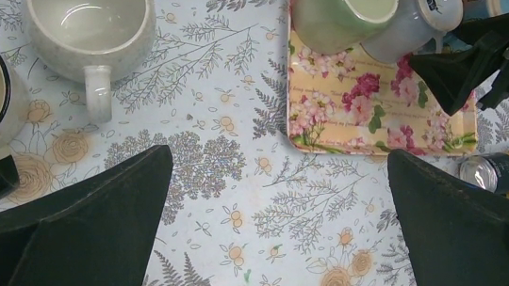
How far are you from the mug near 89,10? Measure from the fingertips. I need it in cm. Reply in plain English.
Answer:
The gap between the jaw tips and the mug near 89,10 is about 27.6 centimetres.
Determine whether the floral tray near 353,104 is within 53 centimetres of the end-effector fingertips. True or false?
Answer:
True
